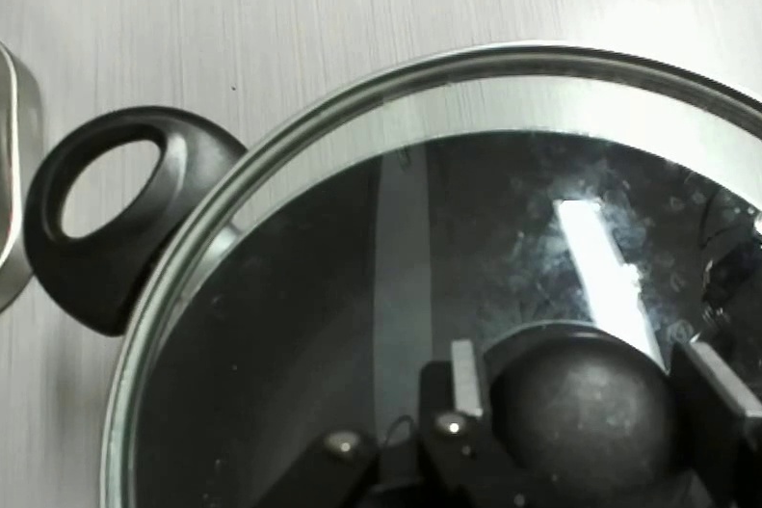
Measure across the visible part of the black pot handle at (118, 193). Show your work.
Physical size ≈ 7.7 cm
Edges: (50, 295), (175, 110)
Size in pixels = √((175 - 50)² + (295 - 110)²) = 223 px
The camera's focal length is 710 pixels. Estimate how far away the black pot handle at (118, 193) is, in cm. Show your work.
Distance from the camera = focal length × physical size / size in pixels = 710 × 7.7 / 223 = 24.5 cm
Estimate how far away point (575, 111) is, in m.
0.23
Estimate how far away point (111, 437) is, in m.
0.20
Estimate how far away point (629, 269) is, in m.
0.22
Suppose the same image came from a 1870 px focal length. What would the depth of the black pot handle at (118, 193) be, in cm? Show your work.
Distance from the camera = focal length × physical size / size in pixels = 1870 × 7.7 / 223 = 64.6 cm
